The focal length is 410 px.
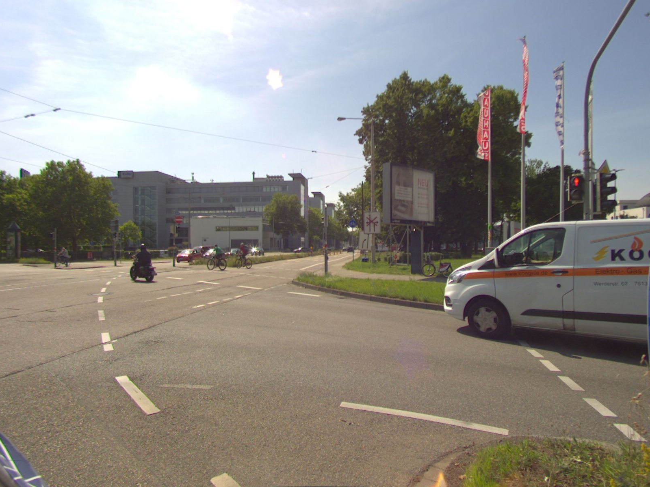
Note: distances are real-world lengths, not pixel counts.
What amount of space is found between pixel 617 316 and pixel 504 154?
41624 millimetres

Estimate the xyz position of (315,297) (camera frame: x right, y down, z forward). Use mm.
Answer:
(-280, 1584, 12191)

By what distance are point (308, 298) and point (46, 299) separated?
7468mm

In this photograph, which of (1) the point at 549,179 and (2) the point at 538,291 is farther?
(1) the point at 549,179

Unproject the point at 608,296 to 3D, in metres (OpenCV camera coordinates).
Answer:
(3.98, 0.72, 5.73)

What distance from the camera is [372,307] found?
398 inches

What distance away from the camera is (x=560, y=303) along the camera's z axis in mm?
6128

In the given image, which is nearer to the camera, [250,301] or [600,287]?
[600,287]

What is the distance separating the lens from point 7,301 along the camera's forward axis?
35.9 feet

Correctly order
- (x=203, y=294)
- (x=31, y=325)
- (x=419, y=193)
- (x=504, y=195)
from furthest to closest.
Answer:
(x=504, y=195) → (x=419, y=193) → (x=203, y=294) → (x=31, y=325)

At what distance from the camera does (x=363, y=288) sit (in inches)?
506

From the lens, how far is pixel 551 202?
39.9 metres

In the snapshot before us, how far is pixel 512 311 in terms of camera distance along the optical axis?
653 centimetres

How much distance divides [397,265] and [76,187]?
57282 millimetres

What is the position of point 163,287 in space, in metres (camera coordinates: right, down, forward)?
(-6.02, 1.61, 15.02)

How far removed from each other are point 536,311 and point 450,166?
131 ft

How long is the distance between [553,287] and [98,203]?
230ft

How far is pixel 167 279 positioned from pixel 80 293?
20.2ft

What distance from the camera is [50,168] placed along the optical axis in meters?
63.2

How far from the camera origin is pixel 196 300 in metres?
11.4

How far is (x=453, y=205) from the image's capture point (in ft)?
150

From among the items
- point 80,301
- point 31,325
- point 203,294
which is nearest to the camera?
point 31,325

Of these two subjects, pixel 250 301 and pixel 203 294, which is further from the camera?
pixel 203 294
